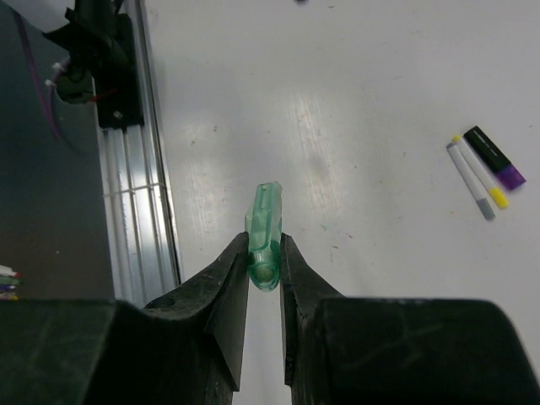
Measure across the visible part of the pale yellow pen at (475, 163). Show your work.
Physical size ≈ 12.2 cm
Endpoints: (456, 136), (505, 207)
Size in pixels = √((505 - 456)² + (207 - 136)²) = 86 px
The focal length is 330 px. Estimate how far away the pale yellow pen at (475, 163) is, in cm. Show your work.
Distance = focal length × physical size / size in pixels = 330 × 12.2 / 86 = 46.8 cm
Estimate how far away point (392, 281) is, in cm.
46.4
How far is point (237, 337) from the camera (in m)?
0.101
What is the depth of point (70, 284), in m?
0.486
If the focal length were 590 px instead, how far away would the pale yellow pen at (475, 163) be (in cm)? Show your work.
Distance = focal length × physical size / size in pixels = 590 × 12.2 / 86 = 83.7 cm
